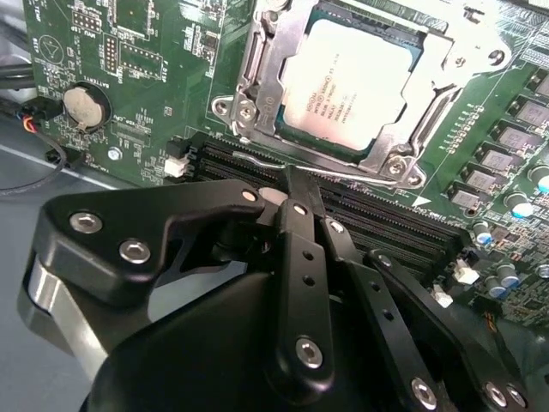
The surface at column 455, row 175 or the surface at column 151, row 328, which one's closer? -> surface at column 151, row 328
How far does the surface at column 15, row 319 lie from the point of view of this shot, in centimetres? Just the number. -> 12
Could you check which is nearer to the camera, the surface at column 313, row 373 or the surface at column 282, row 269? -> surface at column 313, row 373
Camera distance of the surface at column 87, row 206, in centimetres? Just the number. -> 8
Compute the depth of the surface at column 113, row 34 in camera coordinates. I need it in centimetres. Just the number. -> 15
